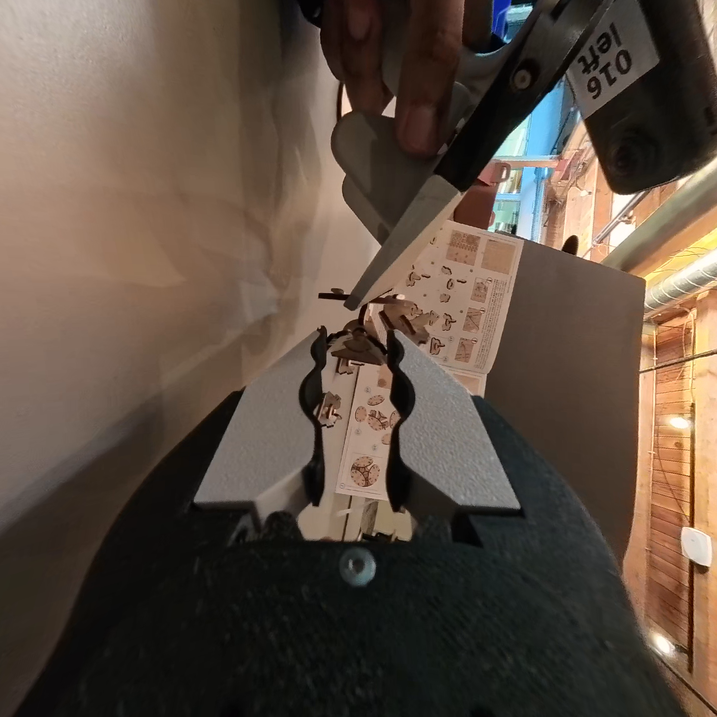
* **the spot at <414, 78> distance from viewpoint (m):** 0.110
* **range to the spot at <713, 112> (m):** 0.126
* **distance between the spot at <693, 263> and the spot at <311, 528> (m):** 3.588
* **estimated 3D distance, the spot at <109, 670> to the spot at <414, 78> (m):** 0.168
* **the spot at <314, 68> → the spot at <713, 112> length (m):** 0.186
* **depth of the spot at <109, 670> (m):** 0.040
